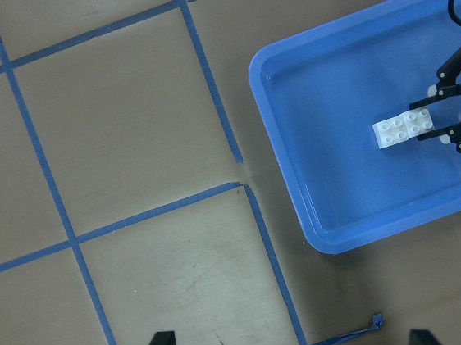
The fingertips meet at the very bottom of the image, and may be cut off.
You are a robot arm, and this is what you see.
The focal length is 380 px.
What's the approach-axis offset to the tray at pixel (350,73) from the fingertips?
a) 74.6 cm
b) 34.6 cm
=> b
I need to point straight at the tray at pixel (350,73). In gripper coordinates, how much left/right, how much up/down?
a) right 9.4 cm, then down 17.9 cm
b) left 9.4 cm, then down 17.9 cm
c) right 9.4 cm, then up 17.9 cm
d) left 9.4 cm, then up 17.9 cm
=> c
